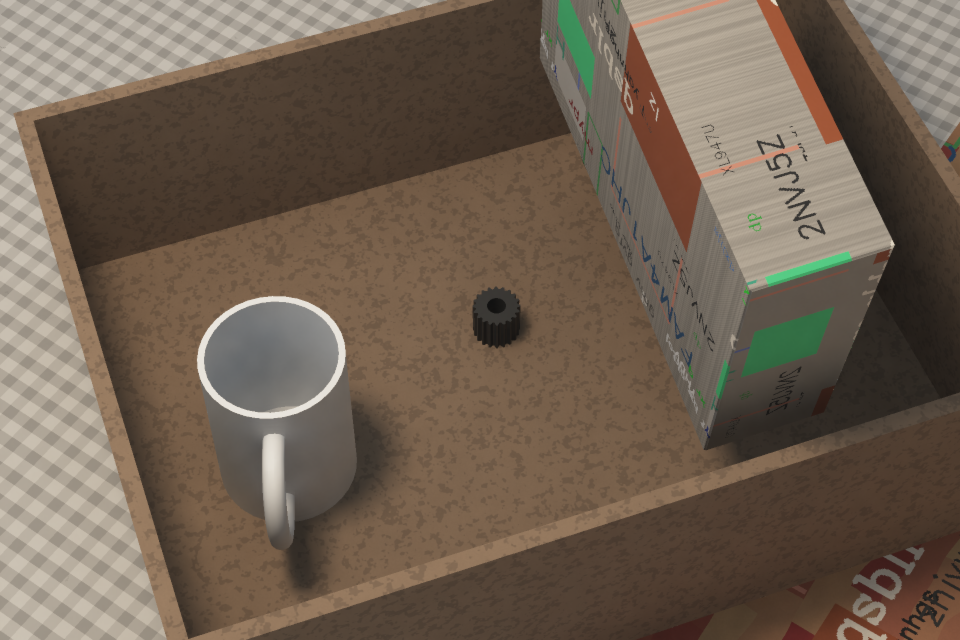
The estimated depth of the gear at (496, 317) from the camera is 95.6 cm.
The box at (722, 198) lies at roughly 72.5 cm from the camera.
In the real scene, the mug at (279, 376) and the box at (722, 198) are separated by 28.2 cm, point to point.
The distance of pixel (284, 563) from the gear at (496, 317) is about 16.2 cm.
